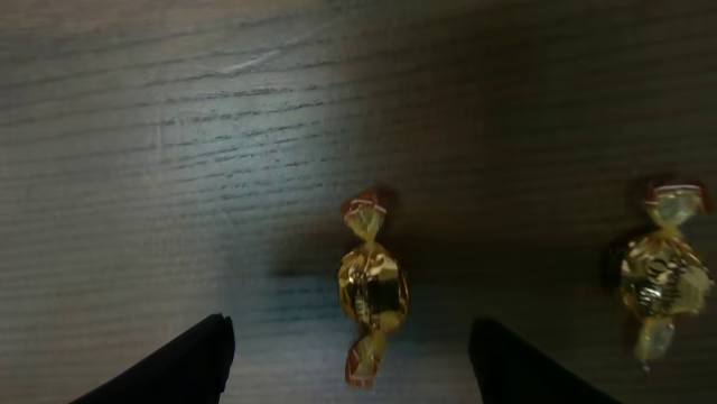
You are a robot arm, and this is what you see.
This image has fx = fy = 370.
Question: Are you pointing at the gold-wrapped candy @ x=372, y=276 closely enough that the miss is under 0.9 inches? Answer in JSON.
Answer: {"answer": true}

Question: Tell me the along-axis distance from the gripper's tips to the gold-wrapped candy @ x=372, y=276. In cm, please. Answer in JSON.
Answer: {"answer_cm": 0.7}

